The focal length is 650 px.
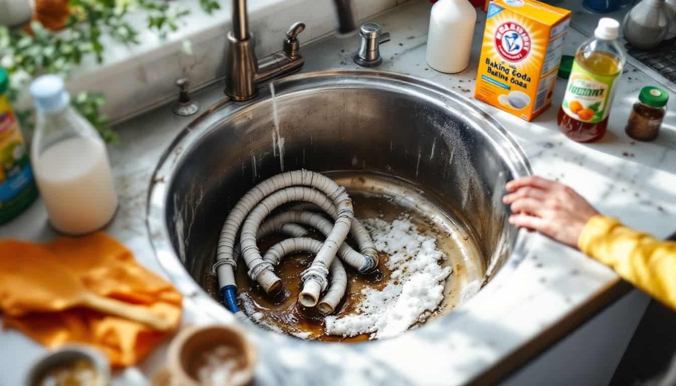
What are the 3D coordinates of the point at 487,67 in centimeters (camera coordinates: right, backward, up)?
(30, -129, 25)

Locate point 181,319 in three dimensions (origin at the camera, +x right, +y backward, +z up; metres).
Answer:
(-0.22, -0.92, -0.18)

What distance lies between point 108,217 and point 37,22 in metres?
0.34

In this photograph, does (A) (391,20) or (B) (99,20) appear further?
(A) (391,20)

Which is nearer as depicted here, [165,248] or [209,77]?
[165,248]

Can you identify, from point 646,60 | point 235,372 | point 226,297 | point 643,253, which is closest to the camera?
point 235,372

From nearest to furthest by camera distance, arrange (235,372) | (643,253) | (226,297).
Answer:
1. (235,372)
2. (643,253)
3. (226,297)

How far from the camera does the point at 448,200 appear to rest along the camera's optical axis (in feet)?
4.76

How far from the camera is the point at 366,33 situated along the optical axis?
4.49 feet

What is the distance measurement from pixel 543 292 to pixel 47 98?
2.51ft

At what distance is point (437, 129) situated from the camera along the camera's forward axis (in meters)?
1.39

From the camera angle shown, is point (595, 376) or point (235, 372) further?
point (595, 376)

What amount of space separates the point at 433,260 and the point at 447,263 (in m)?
0.04

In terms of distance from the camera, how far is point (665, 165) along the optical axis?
1215 mm

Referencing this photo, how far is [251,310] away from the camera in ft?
4.09

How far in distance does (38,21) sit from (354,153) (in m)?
0.70

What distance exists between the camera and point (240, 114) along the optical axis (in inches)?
51.3

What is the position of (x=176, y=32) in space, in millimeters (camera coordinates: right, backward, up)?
(-306, -1230, 304)

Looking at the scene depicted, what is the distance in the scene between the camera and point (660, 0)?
143 cm

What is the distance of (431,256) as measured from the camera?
1.34 metres

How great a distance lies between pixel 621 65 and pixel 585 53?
0.07m

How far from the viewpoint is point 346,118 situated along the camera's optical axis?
144 centimetres

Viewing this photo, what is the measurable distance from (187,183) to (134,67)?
232mm
